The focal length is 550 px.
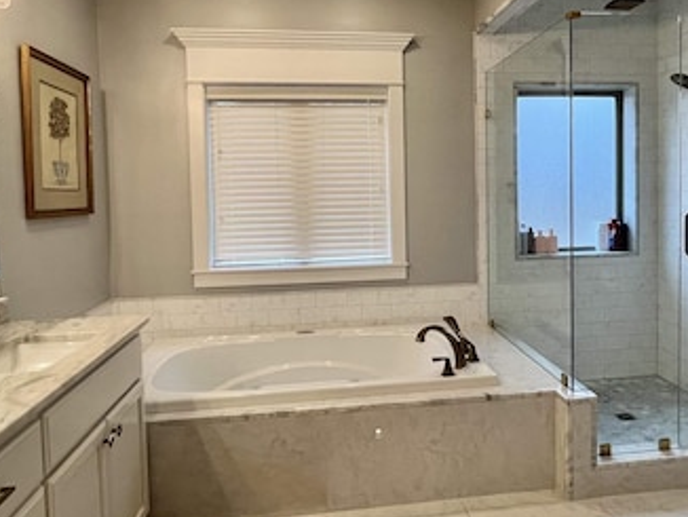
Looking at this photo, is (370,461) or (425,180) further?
(425,180)

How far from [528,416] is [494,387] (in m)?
0.18

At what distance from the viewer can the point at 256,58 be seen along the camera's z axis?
3.09 m

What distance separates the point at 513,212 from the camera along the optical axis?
327cm

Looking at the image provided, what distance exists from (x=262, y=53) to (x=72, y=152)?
112 cm

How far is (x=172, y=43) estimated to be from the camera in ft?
10.2

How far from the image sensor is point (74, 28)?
110 inches

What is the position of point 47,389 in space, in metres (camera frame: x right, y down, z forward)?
(-0.71, 0.31, 1.46)

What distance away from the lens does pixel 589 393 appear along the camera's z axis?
2324 mm

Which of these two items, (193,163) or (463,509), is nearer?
(463,509)

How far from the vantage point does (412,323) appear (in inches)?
130

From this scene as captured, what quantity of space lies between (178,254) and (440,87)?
1.82 m

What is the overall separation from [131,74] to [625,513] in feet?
10.5

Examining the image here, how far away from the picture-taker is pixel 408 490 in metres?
2.35

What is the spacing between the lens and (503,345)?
9.76 ft

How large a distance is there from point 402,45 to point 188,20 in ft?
3.98

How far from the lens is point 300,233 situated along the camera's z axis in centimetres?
330

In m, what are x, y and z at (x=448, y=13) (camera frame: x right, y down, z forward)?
(0.64, -1.49, 3.17)

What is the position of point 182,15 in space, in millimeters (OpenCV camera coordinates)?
(-890, -1377, 3082)

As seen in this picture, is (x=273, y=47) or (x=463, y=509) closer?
(x=463, y=509)

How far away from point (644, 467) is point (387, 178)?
1.94 metres
